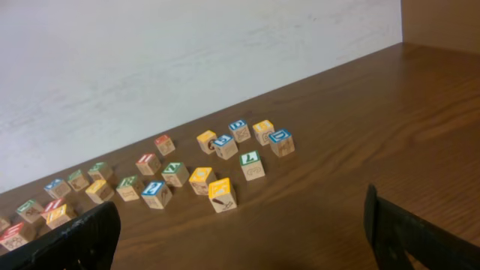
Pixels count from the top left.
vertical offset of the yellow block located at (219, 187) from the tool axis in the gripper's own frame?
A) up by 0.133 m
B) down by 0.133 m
B)
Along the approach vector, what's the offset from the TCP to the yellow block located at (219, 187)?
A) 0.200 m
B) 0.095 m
A)
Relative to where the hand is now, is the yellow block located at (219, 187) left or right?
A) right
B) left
B)
